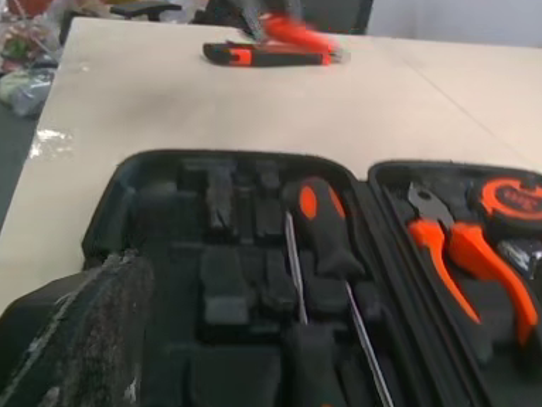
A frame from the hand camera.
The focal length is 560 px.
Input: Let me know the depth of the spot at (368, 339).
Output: Close to 23.7 centimetres.
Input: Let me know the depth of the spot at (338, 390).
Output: Close to 20.9 centimetres.
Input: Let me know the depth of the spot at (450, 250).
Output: Close to 30.4 centimetres.
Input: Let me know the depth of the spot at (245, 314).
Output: Close to 24.3 centimetres.
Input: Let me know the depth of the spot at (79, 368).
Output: Close to 6.6 centimetres.
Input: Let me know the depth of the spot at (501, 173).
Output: Close to 36.5 centimetres.
